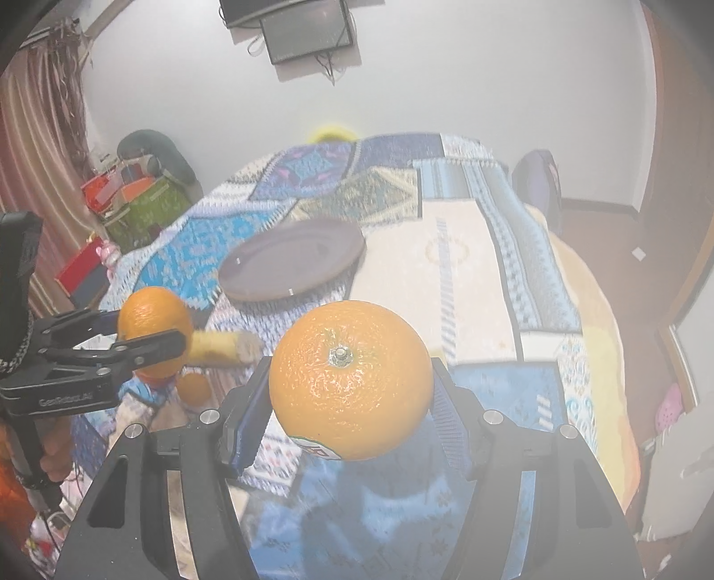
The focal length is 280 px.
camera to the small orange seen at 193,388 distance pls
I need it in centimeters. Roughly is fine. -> The depth is 22 cm.
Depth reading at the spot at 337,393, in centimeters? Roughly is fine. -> I'd estimate 8 cm.
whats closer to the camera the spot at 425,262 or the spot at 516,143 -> The spot at 425,262 is nearer.
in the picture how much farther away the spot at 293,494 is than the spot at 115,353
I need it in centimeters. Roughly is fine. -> That's about 5 cm.
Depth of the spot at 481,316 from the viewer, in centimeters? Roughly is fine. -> The depth is 24 cm.
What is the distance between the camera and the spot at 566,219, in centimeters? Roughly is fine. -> It's about 120 cm away.
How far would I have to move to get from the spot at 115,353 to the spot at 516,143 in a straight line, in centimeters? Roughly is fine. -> Around 162 cm, point to point.
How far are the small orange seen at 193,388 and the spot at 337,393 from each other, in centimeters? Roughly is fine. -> ~21 cm
